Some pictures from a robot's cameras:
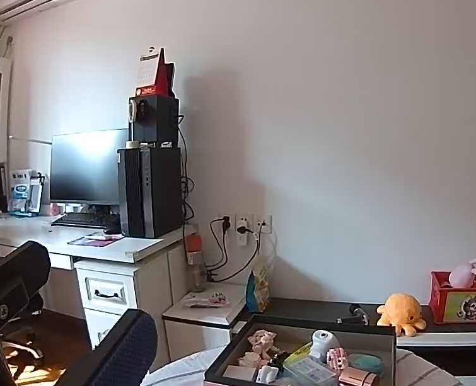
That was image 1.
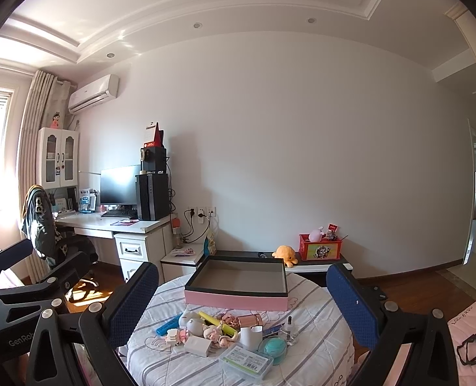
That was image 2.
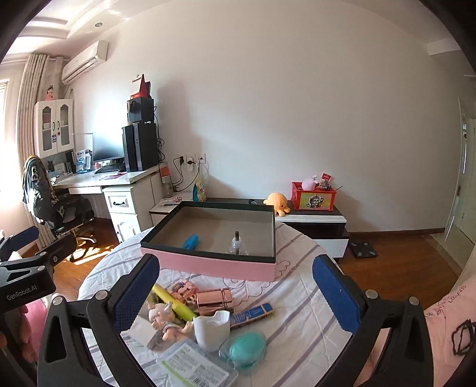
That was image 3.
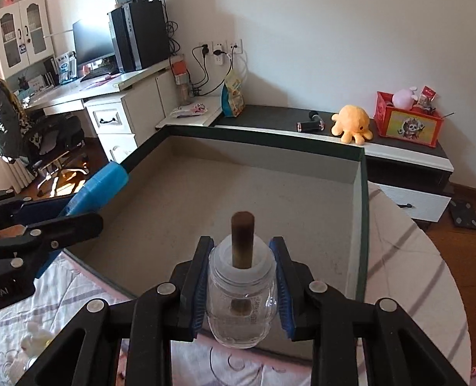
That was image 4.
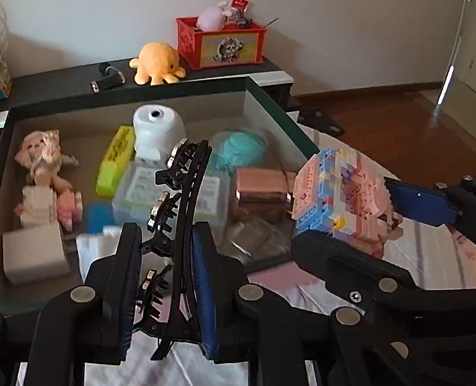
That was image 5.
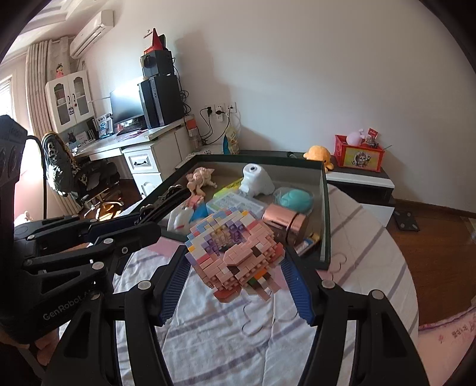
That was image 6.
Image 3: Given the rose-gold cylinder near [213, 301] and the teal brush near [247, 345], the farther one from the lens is the rose-gold cylinder.
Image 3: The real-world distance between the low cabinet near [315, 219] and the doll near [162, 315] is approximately 1.2 meters.
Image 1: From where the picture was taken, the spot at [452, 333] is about 1.3 meters away.
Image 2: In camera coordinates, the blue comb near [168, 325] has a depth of 0.4 meters.
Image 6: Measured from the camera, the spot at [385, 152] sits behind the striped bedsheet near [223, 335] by 0.9 meters.
